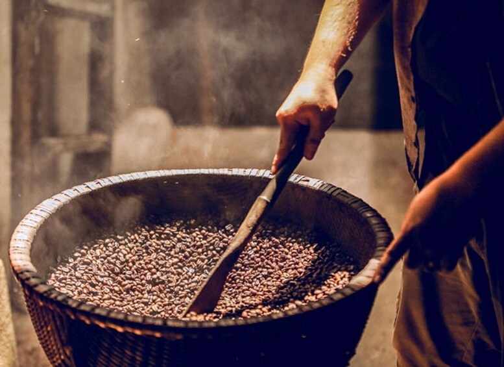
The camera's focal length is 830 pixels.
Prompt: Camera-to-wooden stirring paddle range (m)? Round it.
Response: about 1.4 meters

